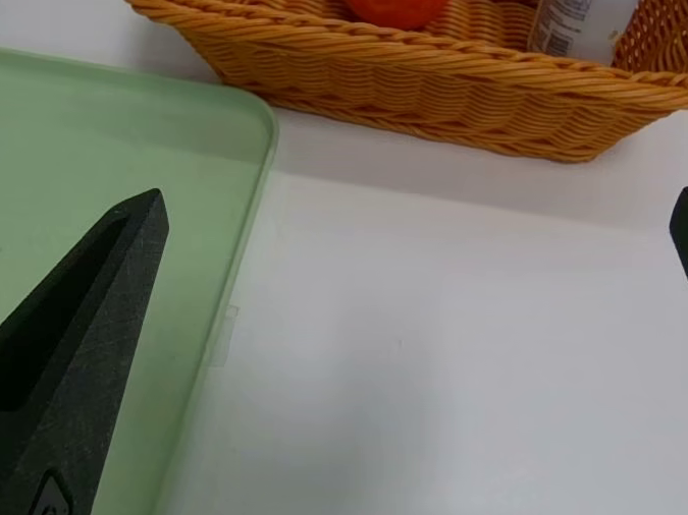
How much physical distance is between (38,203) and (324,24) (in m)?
0.169

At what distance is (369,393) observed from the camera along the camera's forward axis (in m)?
0.291

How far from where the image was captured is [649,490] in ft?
0.900

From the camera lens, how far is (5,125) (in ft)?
1.175

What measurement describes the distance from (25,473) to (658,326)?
0.309 m

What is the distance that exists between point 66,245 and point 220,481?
5.42 inches

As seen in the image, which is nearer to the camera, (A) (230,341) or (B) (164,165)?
(A) (230,341)

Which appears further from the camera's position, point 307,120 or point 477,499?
point 307,120

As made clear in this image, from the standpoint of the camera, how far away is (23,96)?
1.216 feet

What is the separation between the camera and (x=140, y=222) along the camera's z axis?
0.108 meters

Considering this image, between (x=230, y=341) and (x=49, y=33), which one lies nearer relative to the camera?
(x=230, y=341)

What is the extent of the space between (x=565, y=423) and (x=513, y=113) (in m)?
0.152

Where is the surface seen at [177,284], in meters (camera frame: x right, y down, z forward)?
(-0.078, 0.013, 0.313)

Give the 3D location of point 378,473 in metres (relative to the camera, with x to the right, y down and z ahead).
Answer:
(0.014, 0.089, 0.273)

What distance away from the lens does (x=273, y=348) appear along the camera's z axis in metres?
0.300

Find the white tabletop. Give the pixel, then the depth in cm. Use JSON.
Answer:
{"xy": [416, 439], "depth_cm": 28.1}

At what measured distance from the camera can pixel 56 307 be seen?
9.1 centimetres

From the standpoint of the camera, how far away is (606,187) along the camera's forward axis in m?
0.363
